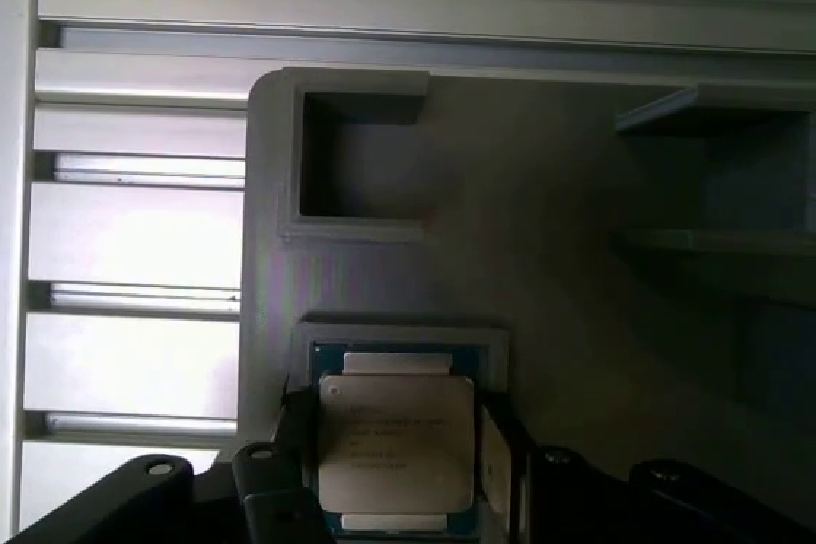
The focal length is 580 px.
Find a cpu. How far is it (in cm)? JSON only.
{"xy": [397, 457], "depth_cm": 15.5}
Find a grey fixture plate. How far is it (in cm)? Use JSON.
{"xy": [539, 216], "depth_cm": 16.6}
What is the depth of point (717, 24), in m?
0.173
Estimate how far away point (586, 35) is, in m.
0.173
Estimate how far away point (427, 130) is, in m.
0.166
